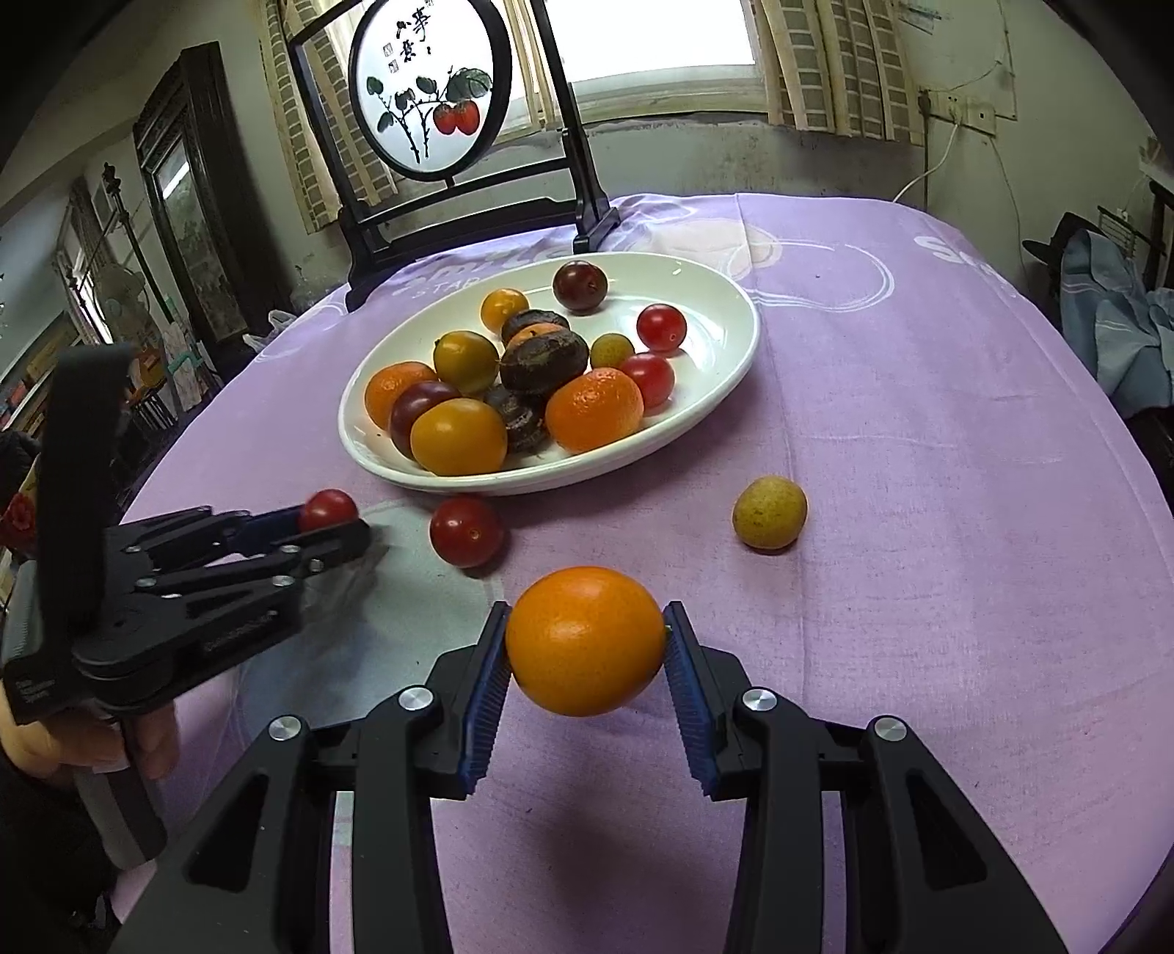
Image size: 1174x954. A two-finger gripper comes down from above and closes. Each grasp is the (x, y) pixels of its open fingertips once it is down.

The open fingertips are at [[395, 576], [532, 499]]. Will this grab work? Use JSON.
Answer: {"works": false, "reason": "finger_hits_object"}

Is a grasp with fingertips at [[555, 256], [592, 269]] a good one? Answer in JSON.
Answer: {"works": false, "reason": "finger_hits_object"}

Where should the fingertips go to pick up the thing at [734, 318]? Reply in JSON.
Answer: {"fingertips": [[420, 544], [451, 455]]}

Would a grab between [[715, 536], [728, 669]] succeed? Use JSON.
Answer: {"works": false, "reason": "slips"}

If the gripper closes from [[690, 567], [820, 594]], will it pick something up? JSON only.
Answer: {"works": false, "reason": "misses"}

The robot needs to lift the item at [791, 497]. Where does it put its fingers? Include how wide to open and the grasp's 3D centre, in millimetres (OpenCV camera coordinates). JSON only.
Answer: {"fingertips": [[707, 511], [829, 536]], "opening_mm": 50, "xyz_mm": [68, 9, 164]}

